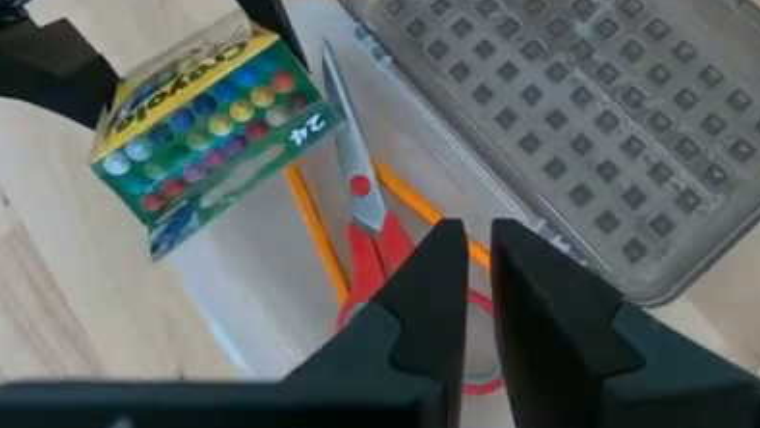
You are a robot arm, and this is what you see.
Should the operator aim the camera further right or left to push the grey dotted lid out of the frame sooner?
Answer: left
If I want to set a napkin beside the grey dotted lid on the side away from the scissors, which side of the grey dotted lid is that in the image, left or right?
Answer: right
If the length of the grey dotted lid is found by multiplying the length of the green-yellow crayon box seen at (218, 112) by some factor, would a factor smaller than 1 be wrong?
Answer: yes
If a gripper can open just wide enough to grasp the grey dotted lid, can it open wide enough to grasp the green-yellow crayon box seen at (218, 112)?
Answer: yes
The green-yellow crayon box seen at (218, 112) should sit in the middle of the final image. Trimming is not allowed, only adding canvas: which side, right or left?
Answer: left
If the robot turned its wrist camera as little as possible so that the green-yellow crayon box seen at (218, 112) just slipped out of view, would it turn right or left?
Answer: right
